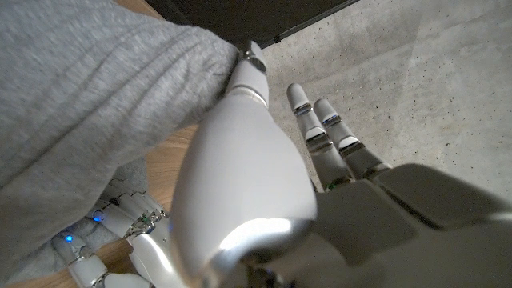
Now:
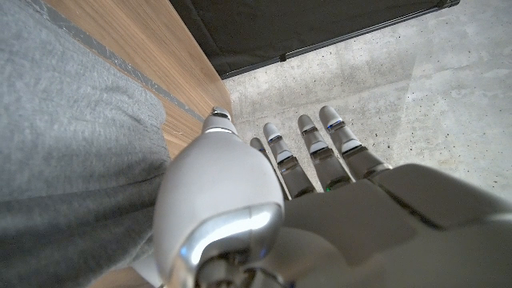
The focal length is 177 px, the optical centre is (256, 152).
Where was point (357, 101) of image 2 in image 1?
[356, 73]
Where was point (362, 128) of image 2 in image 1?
[363, 101]
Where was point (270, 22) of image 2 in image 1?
[257, 9]
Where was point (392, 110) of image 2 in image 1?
[393, 78]
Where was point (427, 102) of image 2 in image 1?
[432, 64]
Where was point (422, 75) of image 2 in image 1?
[428, 35]
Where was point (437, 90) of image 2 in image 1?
[444, 49]
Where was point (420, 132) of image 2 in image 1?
[423, 98]
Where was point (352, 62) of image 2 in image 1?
[351, 31]
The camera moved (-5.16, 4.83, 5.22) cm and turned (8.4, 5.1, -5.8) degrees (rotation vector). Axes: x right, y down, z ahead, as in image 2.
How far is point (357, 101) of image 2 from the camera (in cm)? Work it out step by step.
In image 1: (356, 73)
Lens distortion: small, but non-square pixels can throw off triangulation
Estimated depth ≈ 71.6 cm
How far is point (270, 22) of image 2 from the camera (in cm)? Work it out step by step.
In image 1: (257, 9)
Lens distortion: small, but non-square pixels can throw off triangulation
Estimated depth ≈ 55.1 cm
